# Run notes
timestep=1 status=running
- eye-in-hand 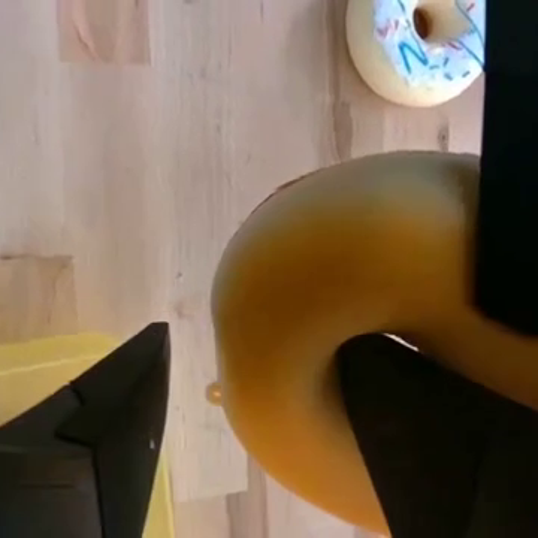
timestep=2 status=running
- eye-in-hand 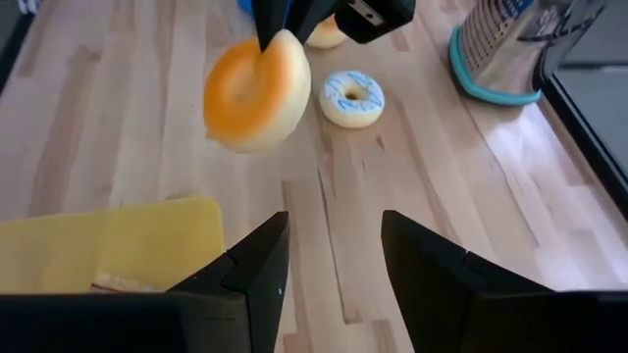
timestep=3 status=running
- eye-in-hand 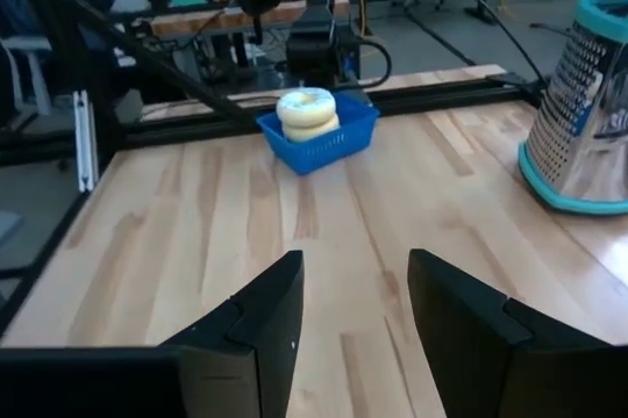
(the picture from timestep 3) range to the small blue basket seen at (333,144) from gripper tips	438 millimeters.
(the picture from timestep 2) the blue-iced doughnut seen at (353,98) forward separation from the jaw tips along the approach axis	322 millimeters.
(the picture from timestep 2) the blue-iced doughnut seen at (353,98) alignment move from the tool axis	Right 43 millimeters, up 2 millimeters.
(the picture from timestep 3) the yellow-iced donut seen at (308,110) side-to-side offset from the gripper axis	Left 36 millimeters.
